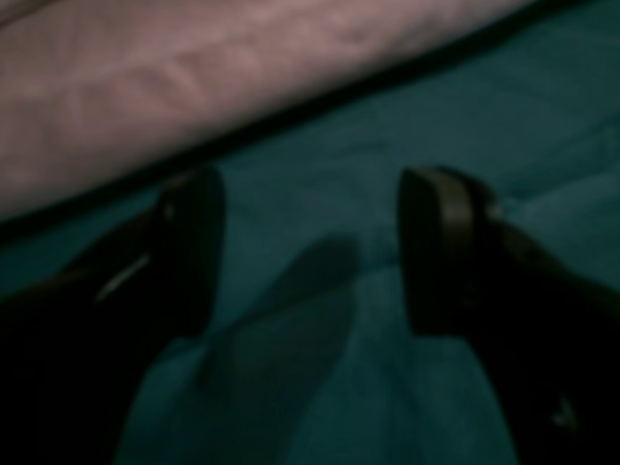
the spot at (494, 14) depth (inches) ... 5.1
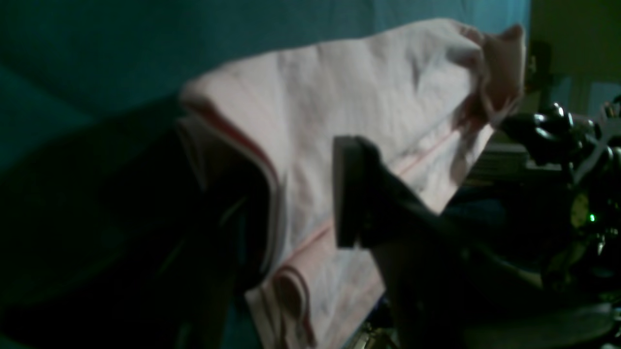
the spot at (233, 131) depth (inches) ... 3.7
